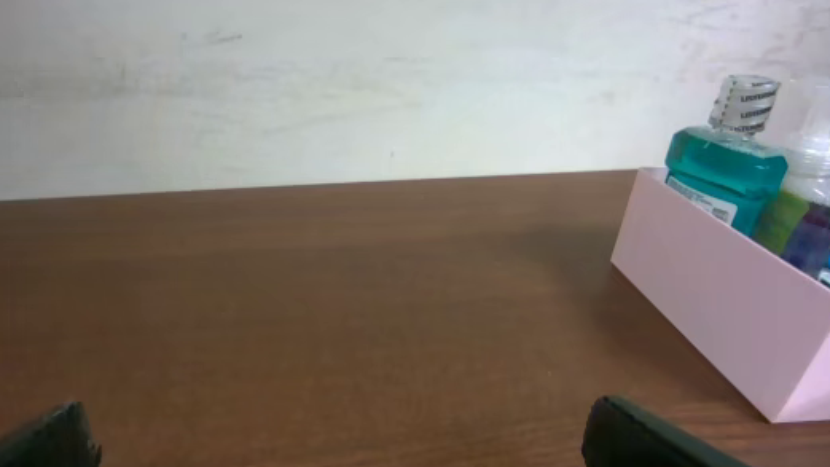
[request] How far must the jaws travel forward to reach the level of the teal bottle near 728,171? [mm]
[reply] 270 millimetres
[request] The box near 767,322: how far in front of the fingers, along the direction the hand points? [mm]
[reply] 190 millimetres
[request] Is the box near 767,322 to your left, gripper-wise?
[reply] no
[request] left or right of the gripper, the teal bottle near 728,171?
[reply] right
